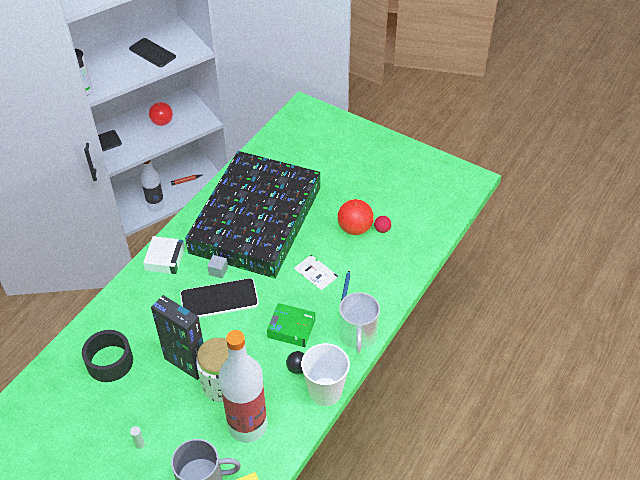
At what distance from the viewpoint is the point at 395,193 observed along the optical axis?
2.042 m

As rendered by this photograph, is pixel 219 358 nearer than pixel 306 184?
Yes

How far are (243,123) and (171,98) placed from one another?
289mm

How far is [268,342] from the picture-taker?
177.4 cm

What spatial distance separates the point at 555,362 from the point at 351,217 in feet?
3.282

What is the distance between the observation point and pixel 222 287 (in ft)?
6.085

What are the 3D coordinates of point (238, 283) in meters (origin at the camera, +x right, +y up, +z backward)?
(-0.176, -0.094, -1.862)

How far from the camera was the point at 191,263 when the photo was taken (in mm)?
1908

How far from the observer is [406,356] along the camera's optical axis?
2578 mm

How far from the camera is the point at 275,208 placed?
193.6cm

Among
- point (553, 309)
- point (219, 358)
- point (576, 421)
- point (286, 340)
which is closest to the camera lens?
point (219, 358)

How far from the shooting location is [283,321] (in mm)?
1770

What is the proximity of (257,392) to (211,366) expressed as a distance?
0.436ft

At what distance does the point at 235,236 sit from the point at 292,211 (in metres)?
0.143

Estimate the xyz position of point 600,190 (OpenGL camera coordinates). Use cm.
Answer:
(97.9, 17.3, -301.1)

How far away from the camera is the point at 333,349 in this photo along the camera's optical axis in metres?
1.651
